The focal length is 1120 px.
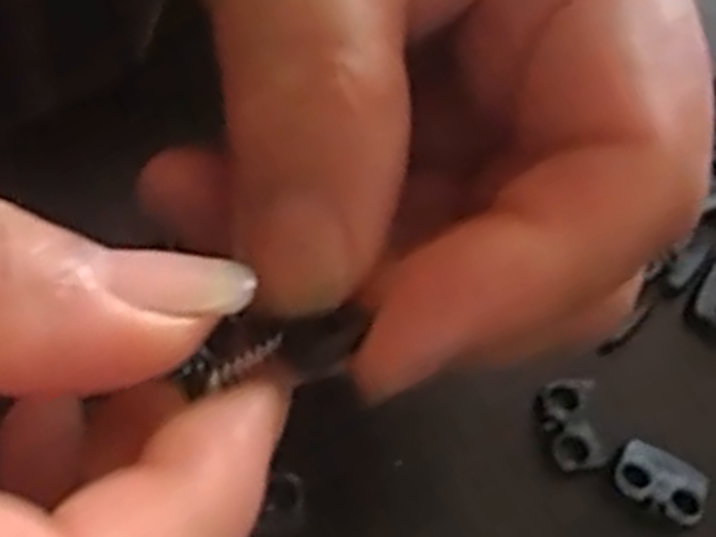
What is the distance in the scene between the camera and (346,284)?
13.8cm

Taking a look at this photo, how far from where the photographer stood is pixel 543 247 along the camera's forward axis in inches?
5.01

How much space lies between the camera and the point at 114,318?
11.7cm

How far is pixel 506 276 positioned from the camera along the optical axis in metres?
0.13

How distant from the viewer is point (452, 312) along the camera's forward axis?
12.7 centimetres

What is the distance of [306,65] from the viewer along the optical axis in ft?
0.46

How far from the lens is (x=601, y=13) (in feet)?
0.45
